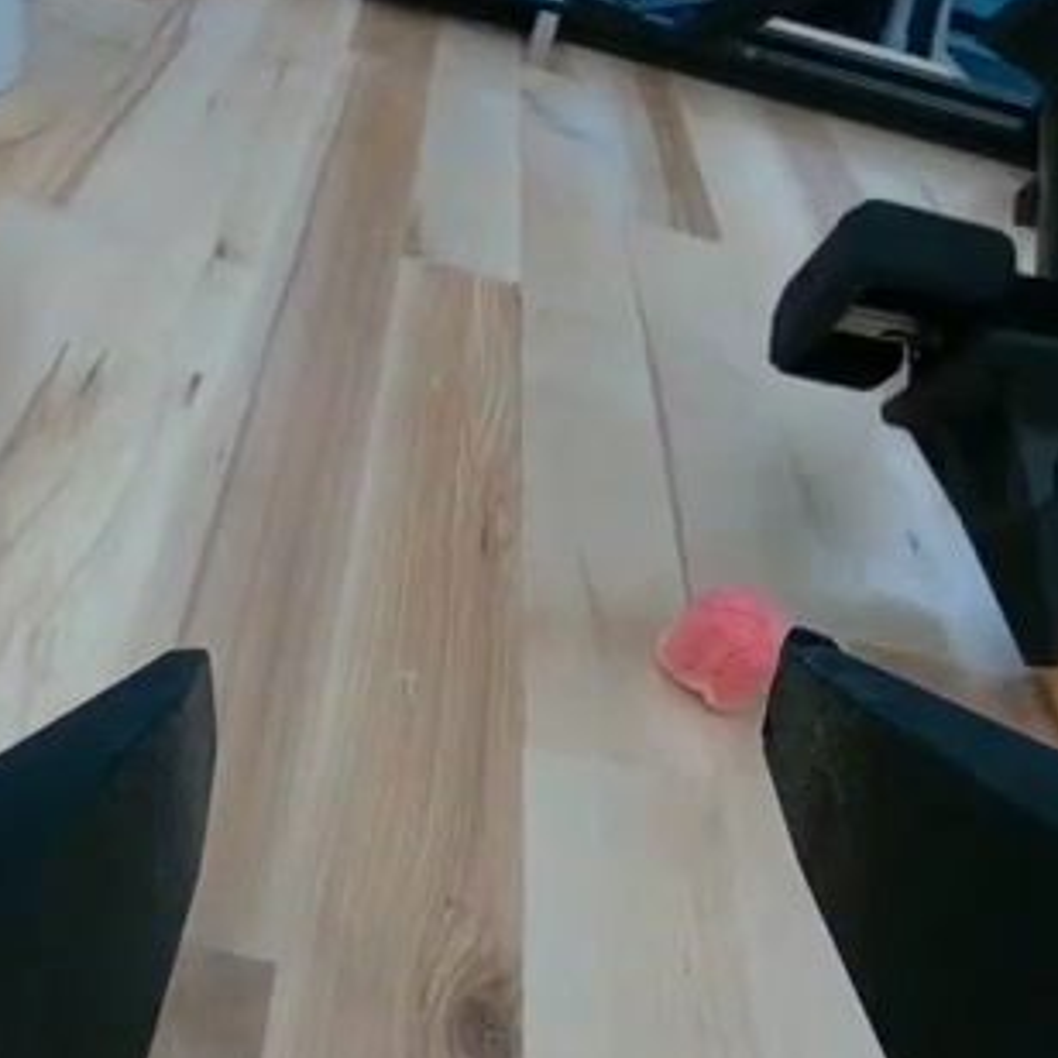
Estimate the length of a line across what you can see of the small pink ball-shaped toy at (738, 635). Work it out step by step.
Real size ≈ 2.8 cm
Edge pixels: (692, 692), (769, 600)
Size in the image = sqrt((769 - 692)^2 + (692 - 600)^2) = 120 px
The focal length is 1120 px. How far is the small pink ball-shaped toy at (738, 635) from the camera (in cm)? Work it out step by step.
Depth = focal length * real size / size in the image = 1120 * 2.8 / 120 = 26.1 cm
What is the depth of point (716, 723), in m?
0.258
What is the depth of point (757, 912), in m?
0.222
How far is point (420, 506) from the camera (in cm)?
29.2
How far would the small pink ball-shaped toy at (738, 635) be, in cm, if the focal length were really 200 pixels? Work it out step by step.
Depth = focal length * real size / size in the image = 200 * 2.8 / 120 = 4.7 cm
